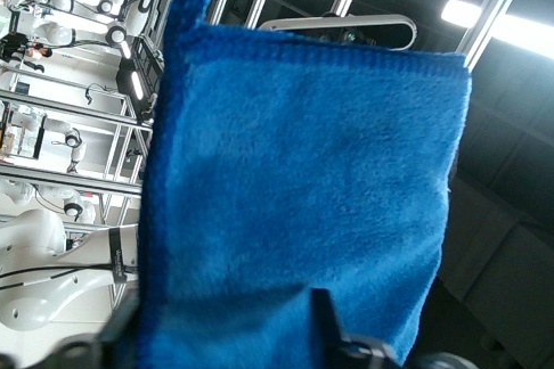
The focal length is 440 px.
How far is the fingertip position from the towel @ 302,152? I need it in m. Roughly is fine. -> About 0.07 m from the towel @ 302,152.
